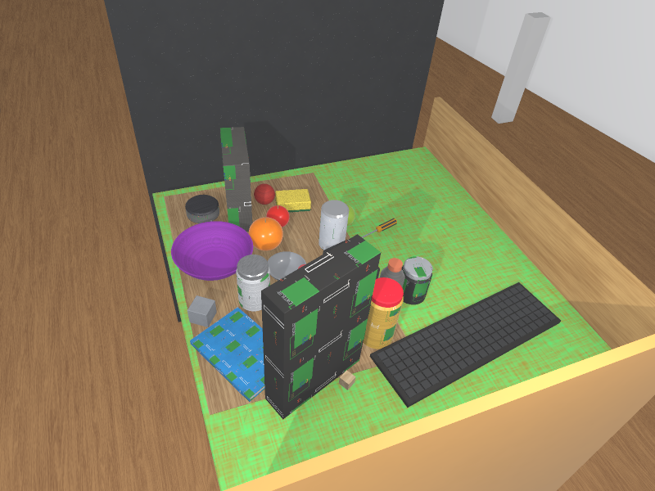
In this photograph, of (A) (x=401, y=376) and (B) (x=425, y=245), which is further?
(B) (x=425, y=245)

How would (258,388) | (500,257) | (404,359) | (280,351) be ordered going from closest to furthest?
(280,351)
(258,388)
(404,359)
(500,257)

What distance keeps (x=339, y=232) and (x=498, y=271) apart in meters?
0.41

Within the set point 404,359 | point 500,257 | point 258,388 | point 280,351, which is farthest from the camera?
point 500,257

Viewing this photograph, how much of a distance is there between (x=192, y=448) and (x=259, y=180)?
870 mm

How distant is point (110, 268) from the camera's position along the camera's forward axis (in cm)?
209.0

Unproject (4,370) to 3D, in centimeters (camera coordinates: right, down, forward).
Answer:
(-111.5, 43.1, 172.3)

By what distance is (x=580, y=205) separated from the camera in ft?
8.59

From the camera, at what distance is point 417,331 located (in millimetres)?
1073

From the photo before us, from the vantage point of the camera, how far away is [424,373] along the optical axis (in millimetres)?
996

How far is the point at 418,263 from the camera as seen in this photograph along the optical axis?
3.622ft

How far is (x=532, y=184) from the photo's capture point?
1.23 meters

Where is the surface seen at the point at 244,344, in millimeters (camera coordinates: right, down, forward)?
(-170, 203, 1021)

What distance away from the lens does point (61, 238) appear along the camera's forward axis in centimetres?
219.4

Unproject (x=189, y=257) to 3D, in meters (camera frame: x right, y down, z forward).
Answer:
(-0.328, 0.028, 1.188)

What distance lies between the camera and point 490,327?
42.94 inches

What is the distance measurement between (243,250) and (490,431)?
2.238 ft

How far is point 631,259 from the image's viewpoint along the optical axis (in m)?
2.35

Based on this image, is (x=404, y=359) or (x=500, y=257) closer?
(x=404, y=359)

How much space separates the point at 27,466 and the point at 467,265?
4.652ft

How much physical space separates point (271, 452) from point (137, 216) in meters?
1.73

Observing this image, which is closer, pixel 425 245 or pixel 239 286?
pixel 239 286

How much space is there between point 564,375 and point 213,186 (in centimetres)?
101.3
